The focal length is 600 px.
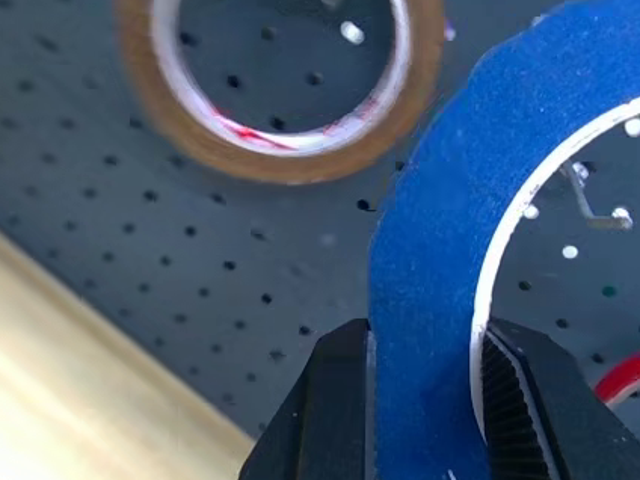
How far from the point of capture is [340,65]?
22.1 centimetres

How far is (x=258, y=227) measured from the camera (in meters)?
0.27

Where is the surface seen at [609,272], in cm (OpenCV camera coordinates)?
(11.6, 1.3, 23.1)

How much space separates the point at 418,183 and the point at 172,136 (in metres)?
0.16

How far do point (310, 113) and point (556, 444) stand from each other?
18.7 centimetres

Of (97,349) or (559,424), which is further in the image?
(97,349)

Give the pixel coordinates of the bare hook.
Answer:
[586, 201]

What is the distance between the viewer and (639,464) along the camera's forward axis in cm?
6.1

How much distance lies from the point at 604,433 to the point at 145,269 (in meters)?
0.26

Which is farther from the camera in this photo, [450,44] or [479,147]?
[450,44]

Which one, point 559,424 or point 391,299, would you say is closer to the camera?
point 559,424

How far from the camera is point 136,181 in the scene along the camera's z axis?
274 mm

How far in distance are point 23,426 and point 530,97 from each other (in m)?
0.28

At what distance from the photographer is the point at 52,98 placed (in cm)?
26.6

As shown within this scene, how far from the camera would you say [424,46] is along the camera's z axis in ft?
0.67

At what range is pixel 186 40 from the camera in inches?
9.31

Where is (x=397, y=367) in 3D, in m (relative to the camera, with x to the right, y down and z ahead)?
(0.013, 0.021, 0.097)

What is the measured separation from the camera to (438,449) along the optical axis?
9.5cm
